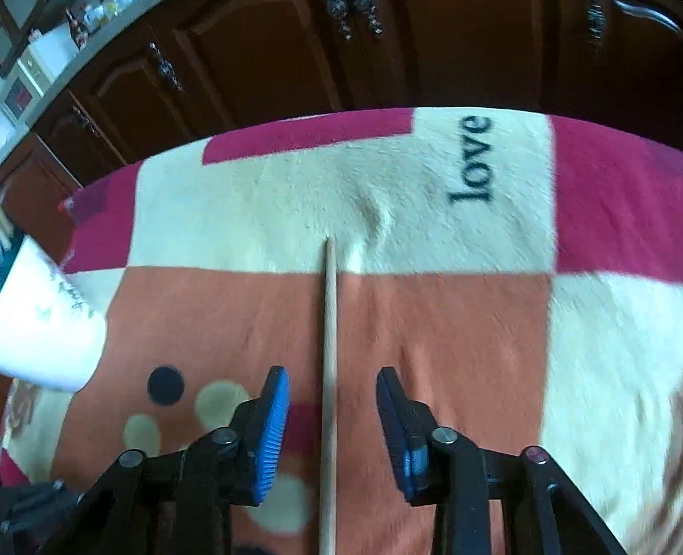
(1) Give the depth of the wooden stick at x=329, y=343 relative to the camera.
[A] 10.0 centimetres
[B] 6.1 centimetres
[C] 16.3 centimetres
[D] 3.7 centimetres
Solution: [C] 16.3 centimetres
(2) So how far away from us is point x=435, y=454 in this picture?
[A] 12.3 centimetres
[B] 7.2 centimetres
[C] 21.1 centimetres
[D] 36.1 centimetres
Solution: [B] 7.2 centimetres
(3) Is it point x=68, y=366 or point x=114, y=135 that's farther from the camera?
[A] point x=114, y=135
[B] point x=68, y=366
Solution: [A] point x=114, y=135
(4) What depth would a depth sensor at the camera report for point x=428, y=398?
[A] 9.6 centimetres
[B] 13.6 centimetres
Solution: [B] 13.6 centimetres
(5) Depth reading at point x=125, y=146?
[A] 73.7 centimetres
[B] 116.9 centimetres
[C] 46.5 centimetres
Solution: [A] 73.7 centimetres
